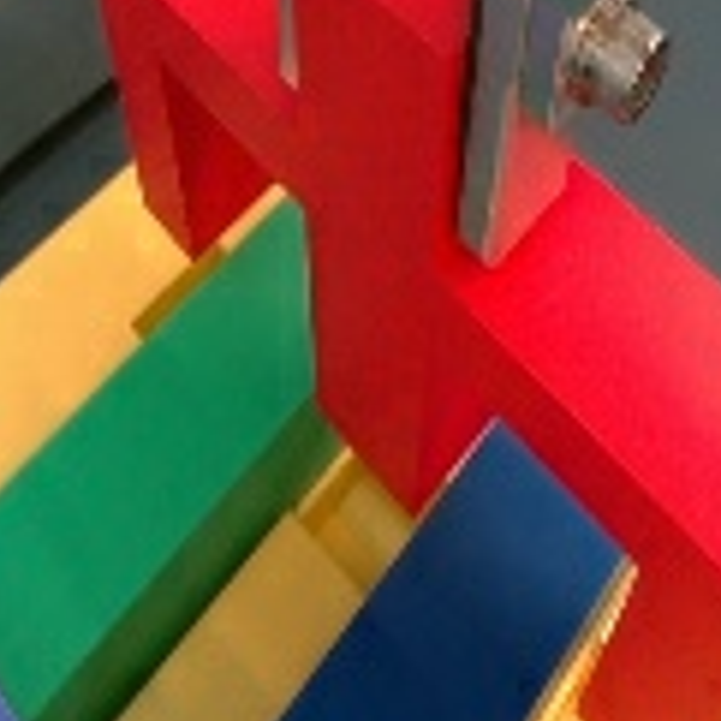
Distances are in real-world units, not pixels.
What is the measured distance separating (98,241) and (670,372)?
18.5 centimetres

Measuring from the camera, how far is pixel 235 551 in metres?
0.23

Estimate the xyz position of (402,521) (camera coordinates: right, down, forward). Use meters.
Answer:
(0.012, 0.033, 0.263)

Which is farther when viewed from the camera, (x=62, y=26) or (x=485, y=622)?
(x=62, y=26)

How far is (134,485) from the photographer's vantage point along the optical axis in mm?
208

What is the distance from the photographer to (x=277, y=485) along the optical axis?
0.756ft

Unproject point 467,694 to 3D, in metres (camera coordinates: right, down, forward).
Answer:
(0.021, 0.050, 0.189)

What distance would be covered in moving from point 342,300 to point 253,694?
3.27 inches

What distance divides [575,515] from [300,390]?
66mm

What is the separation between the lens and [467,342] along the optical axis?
5.69 inches

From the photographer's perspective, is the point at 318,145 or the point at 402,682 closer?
the point at 318,145

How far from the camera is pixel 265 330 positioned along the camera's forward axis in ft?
0.74

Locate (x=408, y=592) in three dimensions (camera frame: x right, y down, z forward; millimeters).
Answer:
(10, 36, 198)

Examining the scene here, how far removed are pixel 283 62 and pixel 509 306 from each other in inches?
1.82

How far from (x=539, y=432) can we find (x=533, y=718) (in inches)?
2.72

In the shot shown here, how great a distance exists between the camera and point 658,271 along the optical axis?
14.2cm

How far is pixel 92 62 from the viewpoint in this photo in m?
0.36

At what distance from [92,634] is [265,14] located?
10.0 centimetres

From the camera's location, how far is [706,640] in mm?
133

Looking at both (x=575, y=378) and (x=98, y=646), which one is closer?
(x=575, y=378)

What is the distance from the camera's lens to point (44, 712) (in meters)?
0.19

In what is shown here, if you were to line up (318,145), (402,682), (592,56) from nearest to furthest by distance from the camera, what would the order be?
(592,56)
(318,145)
(402,682)

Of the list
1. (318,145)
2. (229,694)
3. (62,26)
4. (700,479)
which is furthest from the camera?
(62,26)
